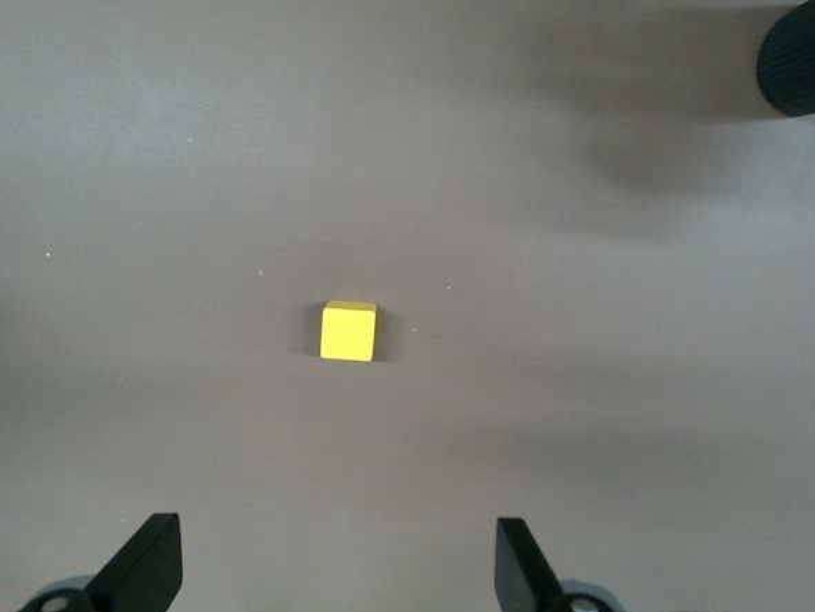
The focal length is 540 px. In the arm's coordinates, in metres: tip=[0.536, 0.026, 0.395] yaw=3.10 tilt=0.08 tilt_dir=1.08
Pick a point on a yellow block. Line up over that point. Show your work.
Yellow block: at (349, 330)
Spot straight below the gripper: (378, 320)
Error right in the picture ~ -0.025 m
Error up in the picture ~ -0.002 m
Picture right, in the arm's axes = (cos(yaw), sin(yaw)) = (cos(3.10), sin(3.10)) = (-0.999, 0.042)
Picture up, in the arm's axes = (-sin(yaw), cos(yaw)) = (-0.042, -0.999)
Move = error right * picture right + error up * picture up = -0.025 * (-0.999, 0.042) + (-0.002) * (-0.042, -0.999) = (0.025, 0.001) m
Goal = tip + move = (0.536, 0.026) + (0.025, 0.001) = (0.561, 0.027) m
Distance to move = sqrt(0.025**2 + 0.001**2) = 0.025 m
Lined up before the move (within 0.02 m)? 0.025 >= 0.02, so no
